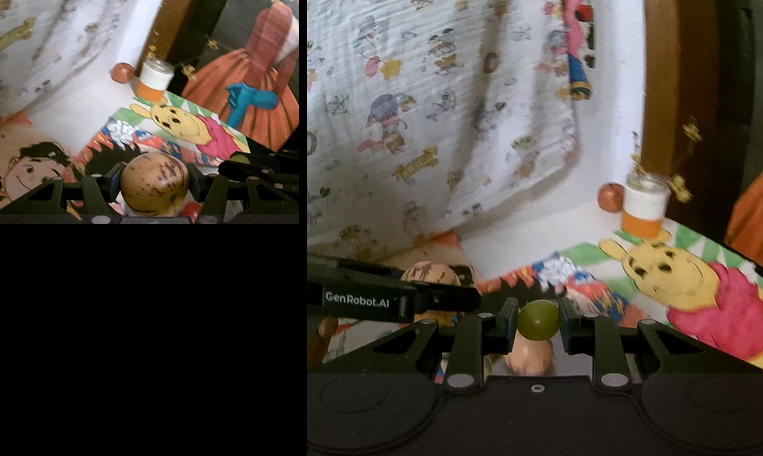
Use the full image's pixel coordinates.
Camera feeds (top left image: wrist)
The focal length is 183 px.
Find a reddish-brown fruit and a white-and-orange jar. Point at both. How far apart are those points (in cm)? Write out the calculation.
Reddish-brown fruit: pixel (122, 72), depth ~ 50.7 cm
White-and-orange jar: pixel (155, 80), depth ~ 46.5 cm
Offset across the image ~ 9.9 cm
Depth offset = 50.7 - 46.5 = 4.2 cm
Distance = sqrt(offset across the image**2 + depth offset**2) = sqrt(9.9**2 + 4.2**2) = 10.8 cm
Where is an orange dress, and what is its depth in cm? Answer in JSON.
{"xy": [263, 75], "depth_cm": 66.7}
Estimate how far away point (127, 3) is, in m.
0.415
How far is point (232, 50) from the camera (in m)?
0.660
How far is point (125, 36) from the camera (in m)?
0.531
